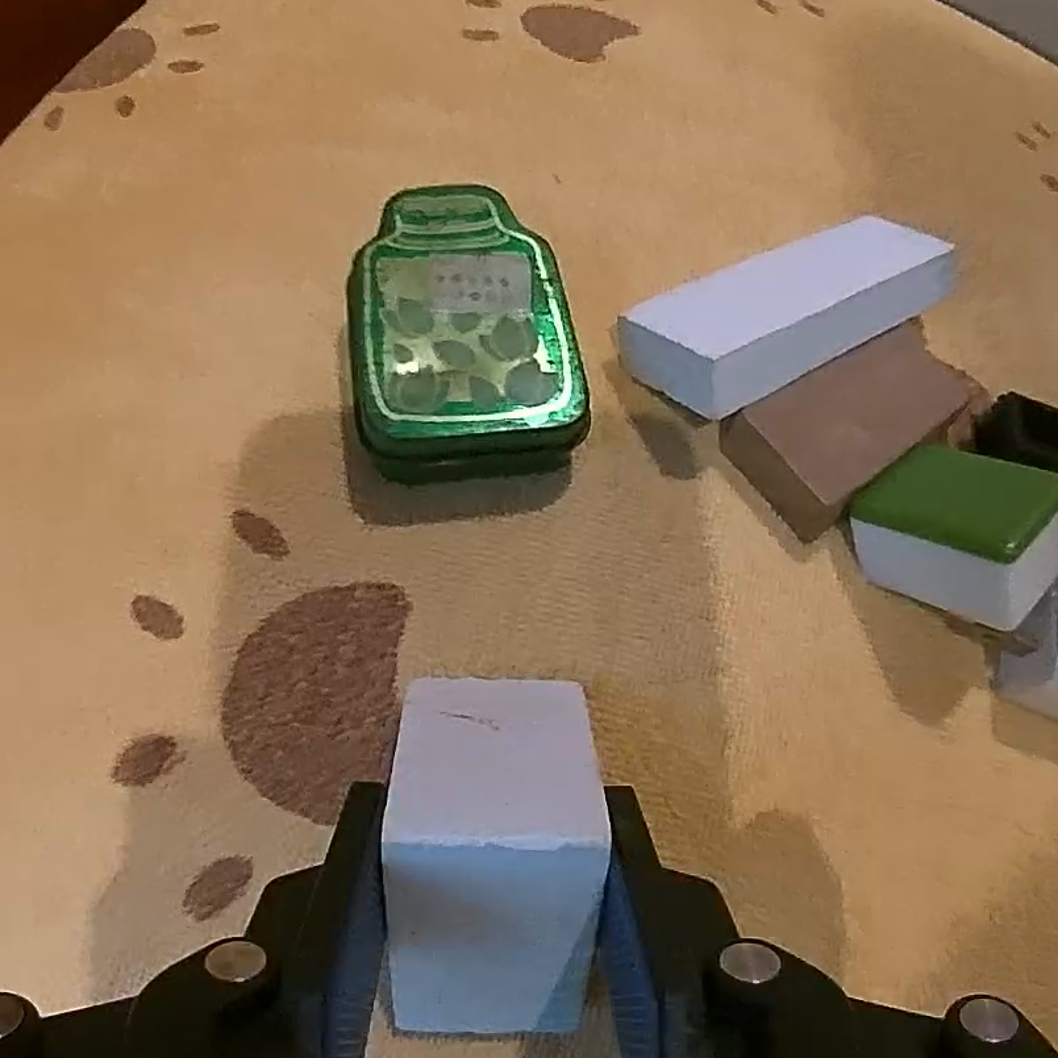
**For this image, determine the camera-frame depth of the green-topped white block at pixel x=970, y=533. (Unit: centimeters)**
12.6 centimeters

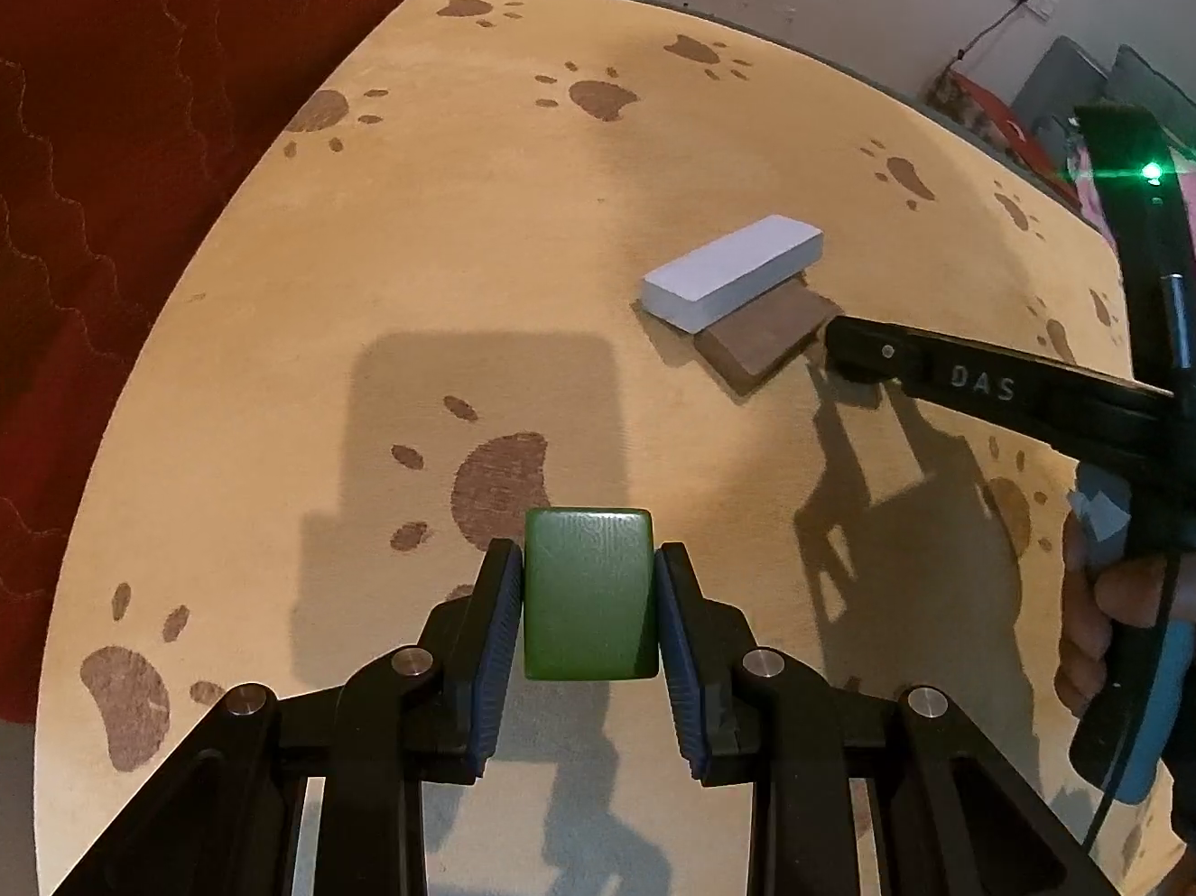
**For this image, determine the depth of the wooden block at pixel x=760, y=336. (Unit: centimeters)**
21.1 centimeters

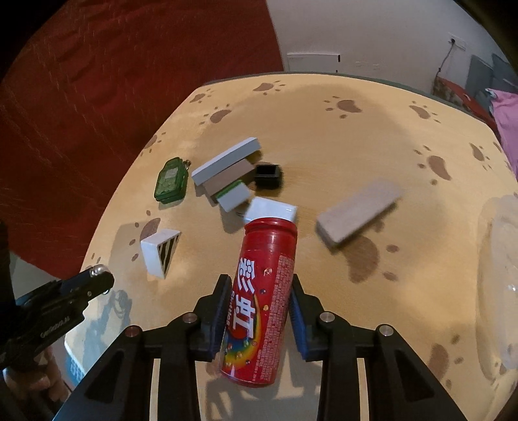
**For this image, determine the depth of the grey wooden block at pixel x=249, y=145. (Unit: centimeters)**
22.0 centimeters

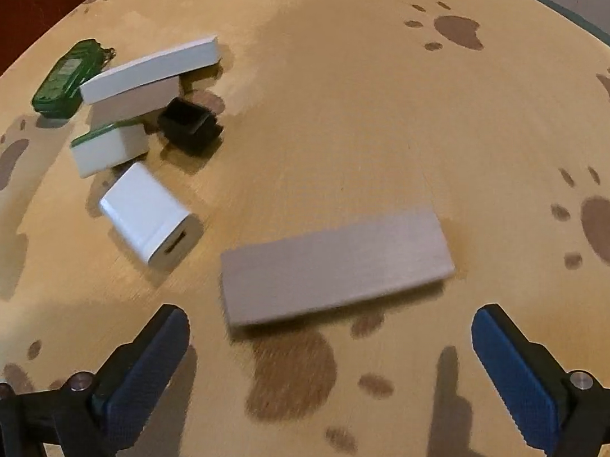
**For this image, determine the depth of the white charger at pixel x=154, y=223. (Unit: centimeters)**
12.7 centimeters

